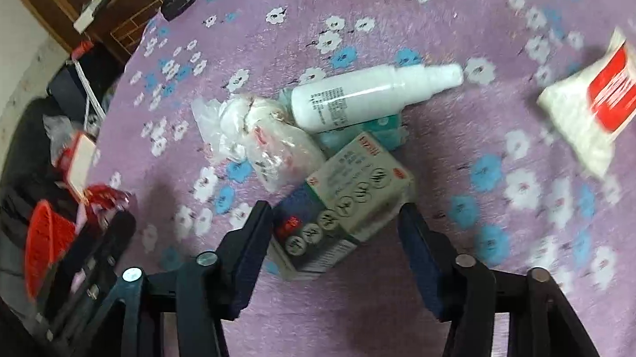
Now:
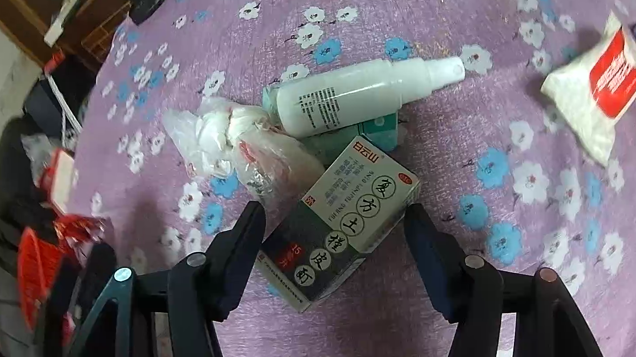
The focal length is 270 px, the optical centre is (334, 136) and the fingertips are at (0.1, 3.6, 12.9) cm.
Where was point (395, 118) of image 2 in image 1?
[398, 120]
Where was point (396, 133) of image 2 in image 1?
[399, 133]
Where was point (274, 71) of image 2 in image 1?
[294, 73]
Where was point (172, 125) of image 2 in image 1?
[198, 110]
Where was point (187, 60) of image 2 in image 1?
[215, 57]
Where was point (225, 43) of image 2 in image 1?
[252, 44]
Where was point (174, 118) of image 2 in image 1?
[200, 105]
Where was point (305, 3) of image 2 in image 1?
[327, 12]
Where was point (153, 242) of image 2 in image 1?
[166, 219]
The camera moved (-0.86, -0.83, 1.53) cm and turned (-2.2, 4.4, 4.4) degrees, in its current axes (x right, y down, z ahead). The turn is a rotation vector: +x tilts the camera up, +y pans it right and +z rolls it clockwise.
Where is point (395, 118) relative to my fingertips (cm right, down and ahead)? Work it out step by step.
Same point in image 1: (398, 120)
Lens distortion: small
With the camera's turn undone = (398, 120) rotated by (2.2, -4.4, -4.4) degrees = (375, 106)
Parallax in x = 375 − 395 = -20 px
Pixels from centre = 375 − 334 = 41 px
Depth = (focal length × move right − pixels from centre × move ahead) ÷ parallax = (270 × (-0.86) − 41 × 1.53) ÷ (-20) = (-232.2 − 62.73) ÷ (-20) = -294.93 ÷ (-20) = 14.7 cm
Right of the camera = (x − centre x) × depth ÷ focal length = (395 − 334) × 14.7 ÷ 270 = 3.3 cm
Down from the camera = (y − centre y) × depth ÷ focal length = (118 − 136) × 14.7 ÷ 270 = -1.0 cm
Offset = (right, down, depth) − fingertips = (3.3, -1.0, 14.7) − (0.1, 3.6, 12.9) = (3.2, -4.6, 1.8) cm
If I closed now, would that point be between the fingertips? no
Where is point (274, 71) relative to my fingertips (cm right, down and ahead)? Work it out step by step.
Same point in image 1: (294, 73)
Lens distortion: small
With the camera's turn undone = (294, 73) rotated by (2.2, -4.4, -4.4) degrees = (267, 65)
Parallax in x = 267 − 274 = -7 px, too small to triangulate
Depth by eye ≈ 20.1 cm
Right of the camera ≈ -4.6 cm
Down from the camera ≈ -5.1 cm
Offset = (right, down, depth) − fingertips = (-4.6, -5.1, 20.1) − (0.1, 3.6, 12.9) = (-4.7, -8.7, 7.2) cm
If I closed now, would that point be between the fingertips? no
